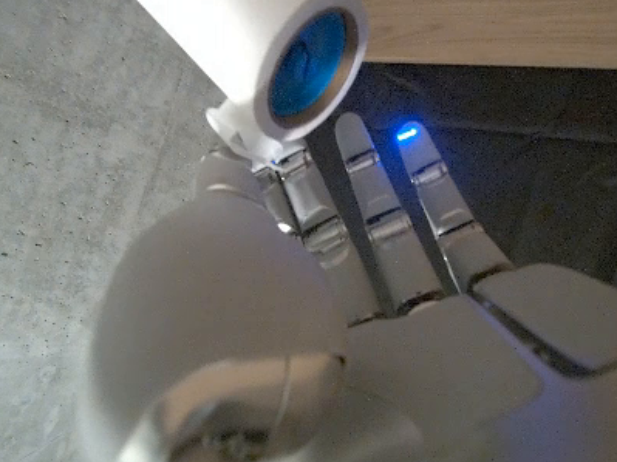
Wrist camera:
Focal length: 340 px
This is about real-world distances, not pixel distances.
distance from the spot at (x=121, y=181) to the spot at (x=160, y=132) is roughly 0.137 metres
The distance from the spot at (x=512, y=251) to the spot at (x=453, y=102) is 0.221 metres.
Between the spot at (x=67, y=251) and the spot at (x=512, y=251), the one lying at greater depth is the spot at (x=67, y=251).
